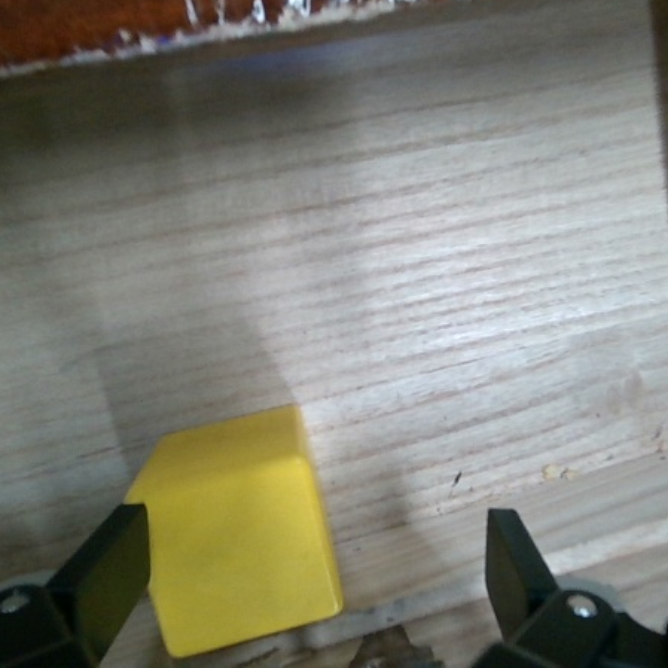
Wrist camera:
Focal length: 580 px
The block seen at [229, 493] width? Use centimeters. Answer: 4.5 centimeters
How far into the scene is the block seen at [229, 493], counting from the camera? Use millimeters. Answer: 147 millimeters
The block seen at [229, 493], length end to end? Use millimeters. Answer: 64 millimeters
